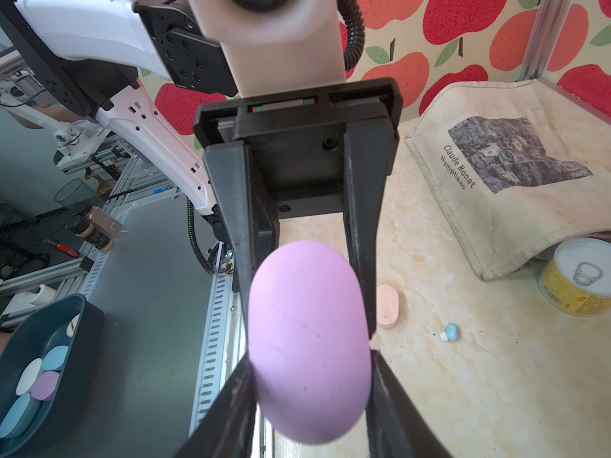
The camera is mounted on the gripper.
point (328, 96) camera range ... 0.120 metres.
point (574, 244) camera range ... 0.323 metres.
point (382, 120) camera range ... 0.105 metres.
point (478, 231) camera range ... 0.417 metres.
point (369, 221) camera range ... 0.109 metres.
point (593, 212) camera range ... 0.350 metres.
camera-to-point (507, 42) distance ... 0.616 metres.
